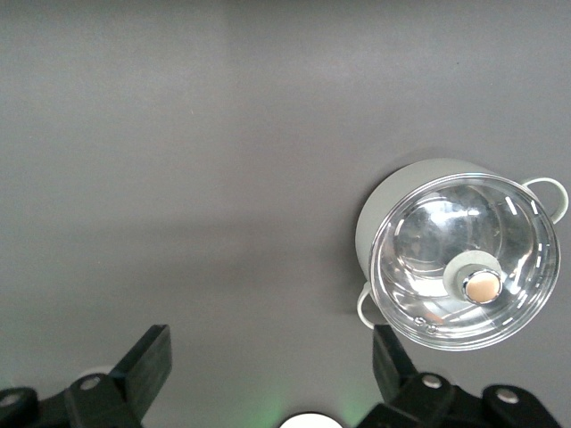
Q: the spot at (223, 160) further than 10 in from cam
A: Yes.
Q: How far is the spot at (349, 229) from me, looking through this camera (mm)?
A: It's about 580 mm away.
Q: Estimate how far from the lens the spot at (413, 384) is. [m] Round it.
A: Looks like 0.10 m.
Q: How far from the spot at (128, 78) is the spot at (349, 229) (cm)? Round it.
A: Roughly 42 cm.
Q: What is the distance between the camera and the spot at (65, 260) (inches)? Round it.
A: Maybe 24 in.
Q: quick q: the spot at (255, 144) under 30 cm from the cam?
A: No.
